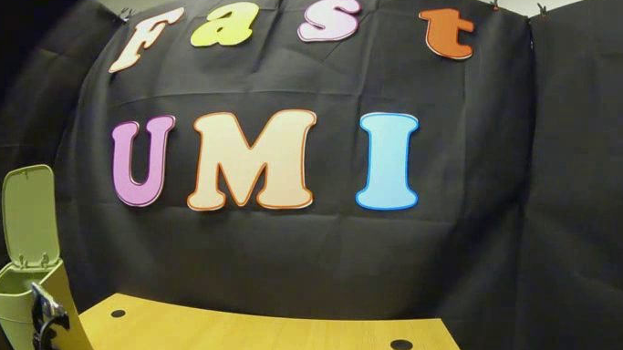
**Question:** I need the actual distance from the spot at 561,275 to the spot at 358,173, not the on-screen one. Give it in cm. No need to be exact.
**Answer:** 64 cm.

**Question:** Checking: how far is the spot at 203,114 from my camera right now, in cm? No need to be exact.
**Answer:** 92 cm.

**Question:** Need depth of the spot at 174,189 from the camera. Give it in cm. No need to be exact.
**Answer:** 91 cm.

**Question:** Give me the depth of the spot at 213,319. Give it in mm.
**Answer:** 813 mm.

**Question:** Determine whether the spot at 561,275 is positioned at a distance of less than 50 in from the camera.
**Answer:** Yes.

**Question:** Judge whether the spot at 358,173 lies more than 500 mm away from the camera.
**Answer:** Yes.

